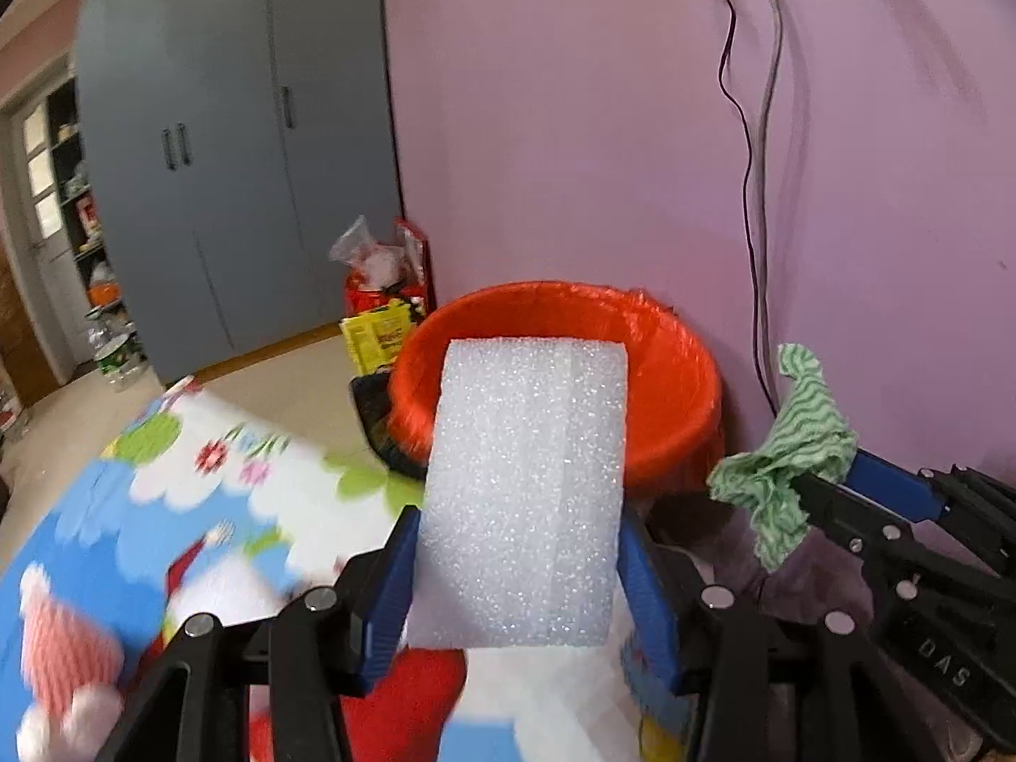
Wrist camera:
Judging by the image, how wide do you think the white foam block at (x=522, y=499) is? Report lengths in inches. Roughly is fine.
Probably around 2in.
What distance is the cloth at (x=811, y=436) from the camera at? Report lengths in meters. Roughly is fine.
Estimated at 0.14m.
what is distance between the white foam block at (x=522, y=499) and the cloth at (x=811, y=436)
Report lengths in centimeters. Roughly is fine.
The distance is about 12cm.
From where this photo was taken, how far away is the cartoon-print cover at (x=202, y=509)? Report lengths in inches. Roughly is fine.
Close to 11in.
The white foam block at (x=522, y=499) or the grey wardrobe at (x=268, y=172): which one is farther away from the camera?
Looks like the grey wardrobe.
